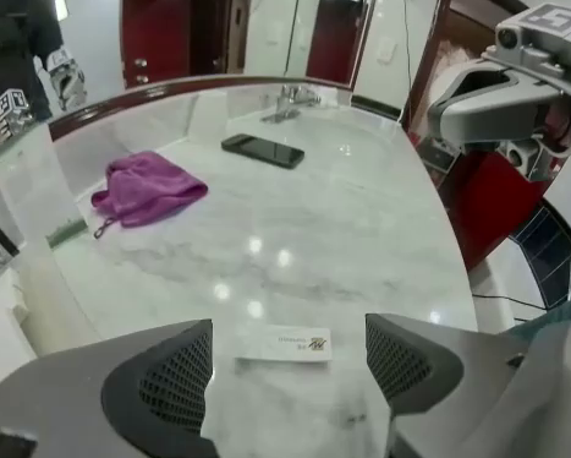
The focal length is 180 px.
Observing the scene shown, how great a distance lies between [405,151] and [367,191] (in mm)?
430

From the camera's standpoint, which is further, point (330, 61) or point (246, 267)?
point (330, 61)

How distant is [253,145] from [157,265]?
299mm

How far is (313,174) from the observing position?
1.087ft

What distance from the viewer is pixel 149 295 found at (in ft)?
0.472

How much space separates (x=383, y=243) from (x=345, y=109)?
42.73 inches

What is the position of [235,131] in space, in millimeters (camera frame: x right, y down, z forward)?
(-133, -256, 444)

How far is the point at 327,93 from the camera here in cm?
87.7

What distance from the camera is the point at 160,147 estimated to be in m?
0.332

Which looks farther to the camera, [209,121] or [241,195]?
[209,121]

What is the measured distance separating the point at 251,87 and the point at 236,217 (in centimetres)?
51.9

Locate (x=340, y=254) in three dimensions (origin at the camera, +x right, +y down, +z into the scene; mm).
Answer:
(64, 29, 209)

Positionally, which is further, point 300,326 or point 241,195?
point 241,195

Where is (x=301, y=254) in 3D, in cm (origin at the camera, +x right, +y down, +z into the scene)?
(1.7, 2.8, 20.2)

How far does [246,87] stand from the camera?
0.480 meters

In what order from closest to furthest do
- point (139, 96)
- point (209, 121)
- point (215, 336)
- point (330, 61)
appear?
point (215, 336) < point (139, 96) < point (209, 121) < point (330, 61)

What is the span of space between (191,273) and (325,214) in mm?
184

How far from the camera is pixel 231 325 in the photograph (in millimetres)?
141

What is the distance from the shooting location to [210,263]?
17.9 cm

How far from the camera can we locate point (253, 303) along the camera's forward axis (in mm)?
157

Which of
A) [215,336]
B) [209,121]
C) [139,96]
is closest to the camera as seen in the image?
[215,336]

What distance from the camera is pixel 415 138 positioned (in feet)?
6.353

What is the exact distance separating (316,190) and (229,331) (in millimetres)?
236
